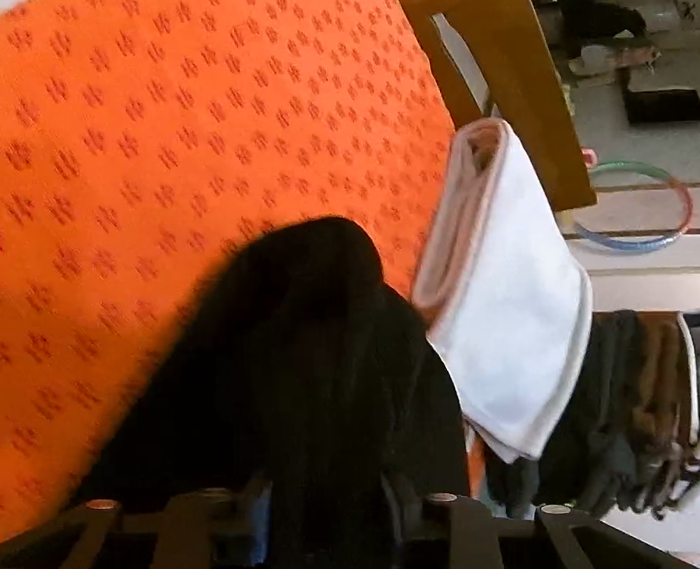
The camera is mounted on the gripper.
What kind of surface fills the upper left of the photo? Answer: orange patterned fabric
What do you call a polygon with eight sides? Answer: an octagon
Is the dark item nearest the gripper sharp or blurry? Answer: blurry
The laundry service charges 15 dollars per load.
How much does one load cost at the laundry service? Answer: 15 dollars
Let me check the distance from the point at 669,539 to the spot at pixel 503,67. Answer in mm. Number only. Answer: 1077
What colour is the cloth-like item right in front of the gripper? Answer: black
